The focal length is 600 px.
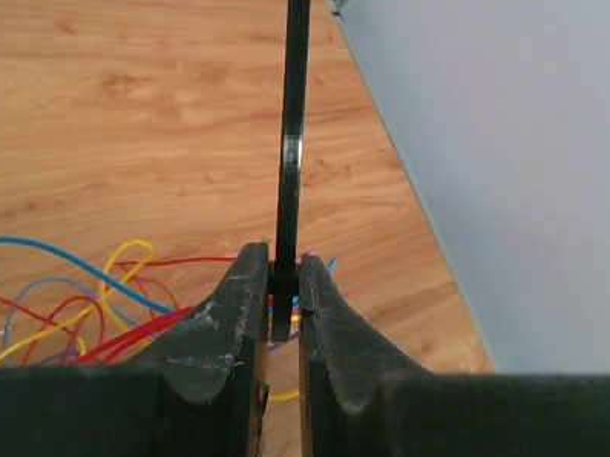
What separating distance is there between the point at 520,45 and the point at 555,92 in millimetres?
74

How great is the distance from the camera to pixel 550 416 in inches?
1.32

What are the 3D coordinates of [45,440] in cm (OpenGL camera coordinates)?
(-1.4, -1.1, -3.2)

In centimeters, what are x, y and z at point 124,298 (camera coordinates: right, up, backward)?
(-14.9, -5.7, -49.3)

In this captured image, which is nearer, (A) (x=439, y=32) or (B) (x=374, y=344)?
(B) (x=374, y=344)

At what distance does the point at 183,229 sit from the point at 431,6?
483 mm

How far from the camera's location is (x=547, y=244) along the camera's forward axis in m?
0.753

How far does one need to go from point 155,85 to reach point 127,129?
0.219 feet

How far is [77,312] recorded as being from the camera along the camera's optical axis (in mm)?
465

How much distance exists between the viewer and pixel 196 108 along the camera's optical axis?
613mm

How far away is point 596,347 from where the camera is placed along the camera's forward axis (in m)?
0.736

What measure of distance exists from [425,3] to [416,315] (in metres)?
0.421

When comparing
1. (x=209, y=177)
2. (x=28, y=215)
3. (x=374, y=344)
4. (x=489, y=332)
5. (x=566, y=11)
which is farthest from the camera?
(x=489, y=332)

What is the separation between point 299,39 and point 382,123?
2.287 ft

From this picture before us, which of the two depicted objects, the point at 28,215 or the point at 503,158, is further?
the point at 503,158

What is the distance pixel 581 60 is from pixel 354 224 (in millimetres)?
320

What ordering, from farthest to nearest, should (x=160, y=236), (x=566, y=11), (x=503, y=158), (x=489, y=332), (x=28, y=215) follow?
(x=489, y=332) → (x=503, y=158) → (x=566, y=11) → (x=160, y=236) → (x=28, y=215)

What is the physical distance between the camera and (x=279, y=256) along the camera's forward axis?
13.8 cm

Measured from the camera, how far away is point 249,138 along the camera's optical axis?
64.3 cm

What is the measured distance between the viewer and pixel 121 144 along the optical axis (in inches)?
21.39

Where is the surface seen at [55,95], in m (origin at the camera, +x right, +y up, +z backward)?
(-0.222, 0.118, -0.519)

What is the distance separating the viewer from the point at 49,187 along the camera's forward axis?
0.486m

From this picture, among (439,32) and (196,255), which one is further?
(439,32)
